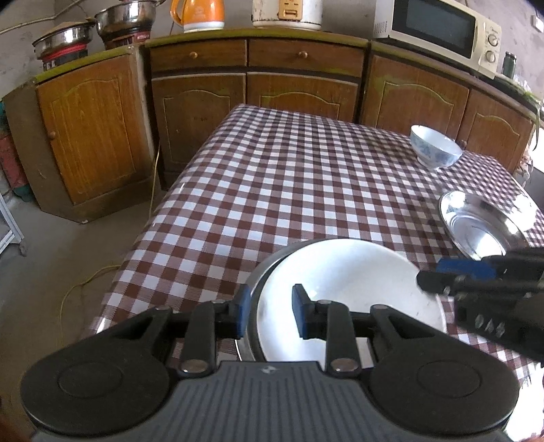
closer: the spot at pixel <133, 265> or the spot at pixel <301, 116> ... spot at pixel <133, 265>
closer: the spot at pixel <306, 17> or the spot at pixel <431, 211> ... spot at pixel <431, 211>
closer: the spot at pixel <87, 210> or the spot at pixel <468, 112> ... spot at pixel <468, 112>
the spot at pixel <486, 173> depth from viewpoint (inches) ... 20.2
